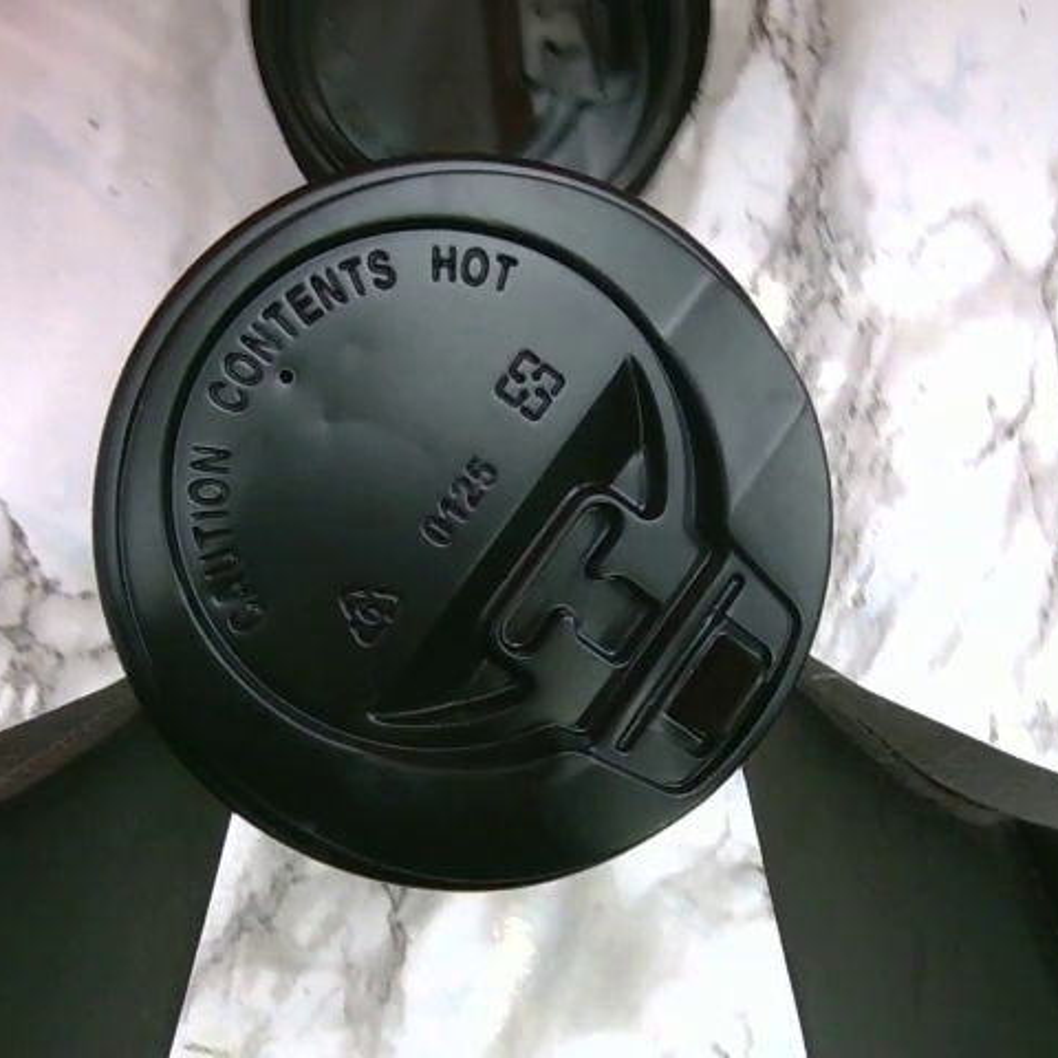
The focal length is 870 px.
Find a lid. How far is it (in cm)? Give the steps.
Pixel: (466, 494)
Opposite edges: (95, 525), (829, 525)
Span in pixels = 829 − 95 = 734 px
Physical span ≈ 8.3 cm
Distance = focal length × physical span ÷ span in pixels = 870 × 8.3 ÷ 734 = 9.8 cm
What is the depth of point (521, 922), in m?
0.23
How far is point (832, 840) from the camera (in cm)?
10.2
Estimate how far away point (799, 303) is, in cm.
22.8
